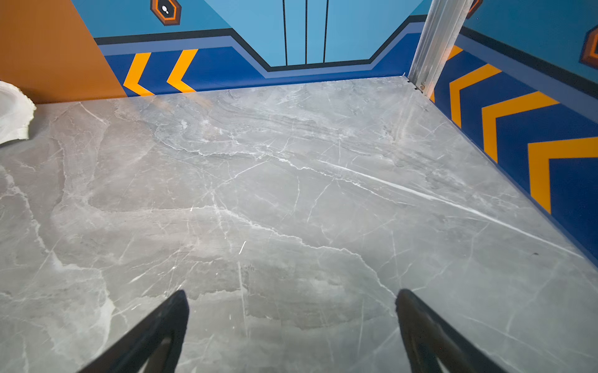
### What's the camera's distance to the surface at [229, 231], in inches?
7.7

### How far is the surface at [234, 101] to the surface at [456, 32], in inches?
15.5

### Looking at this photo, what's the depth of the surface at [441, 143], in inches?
10.5

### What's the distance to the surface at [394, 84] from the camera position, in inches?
14.9

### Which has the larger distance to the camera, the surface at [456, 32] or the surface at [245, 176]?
surface at [456, 32]

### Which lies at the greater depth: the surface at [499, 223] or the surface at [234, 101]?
surface at [234, 101]

